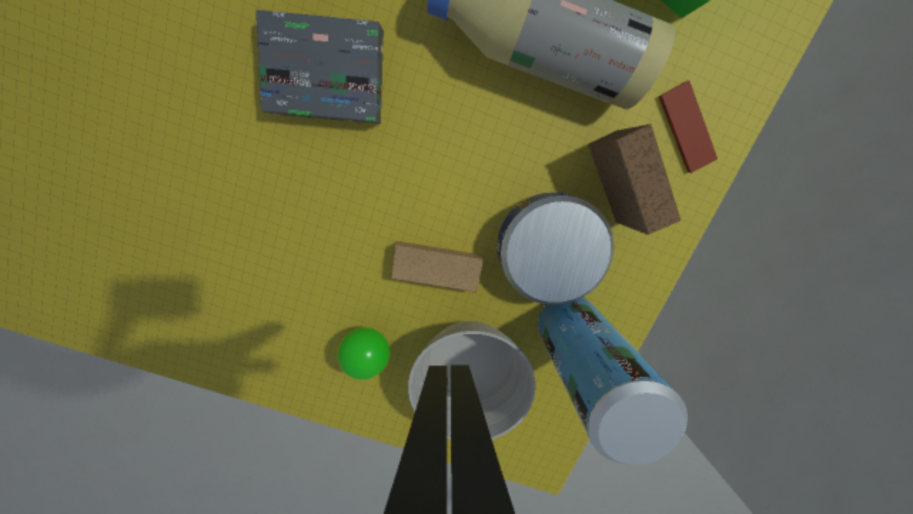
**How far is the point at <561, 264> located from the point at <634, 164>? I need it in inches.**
3.3

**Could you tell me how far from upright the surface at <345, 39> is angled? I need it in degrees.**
90

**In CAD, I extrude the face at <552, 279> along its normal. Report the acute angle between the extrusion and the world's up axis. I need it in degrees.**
0

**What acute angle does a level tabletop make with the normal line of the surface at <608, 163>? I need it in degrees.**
0

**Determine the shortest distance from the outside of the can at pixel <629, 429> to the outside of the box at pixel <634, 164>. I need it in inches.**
2.7

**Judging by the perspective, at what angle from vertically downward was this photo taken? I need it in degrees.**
15

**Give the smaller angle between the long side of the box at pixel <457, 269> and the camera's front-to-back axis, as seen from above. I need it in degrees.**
80

